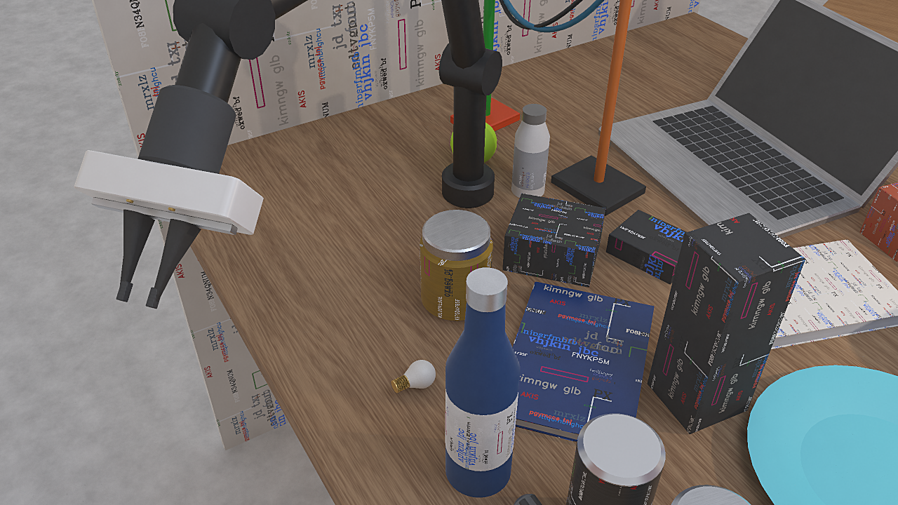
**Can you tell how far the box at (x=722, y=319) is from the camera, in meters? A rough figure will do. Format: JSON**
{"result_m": 0.66}

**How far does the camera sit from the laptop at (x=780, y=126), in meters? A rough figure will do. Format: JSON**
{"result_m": 1.12}

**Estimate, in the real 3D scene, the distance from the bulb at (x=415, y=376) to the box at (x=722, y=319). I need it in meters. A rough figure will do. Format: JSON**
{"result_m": 0.29}

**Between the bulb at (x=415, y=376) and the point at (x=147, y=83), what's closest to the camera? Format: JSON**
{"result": "bulb at (x=415, y=376)"}

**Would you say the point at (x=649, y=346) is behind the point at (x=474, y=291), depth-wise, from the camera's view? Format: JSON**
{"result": true}

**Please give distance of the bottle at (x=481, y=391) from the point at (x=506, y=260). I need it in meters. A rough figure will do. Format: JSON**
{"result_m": 0.33}

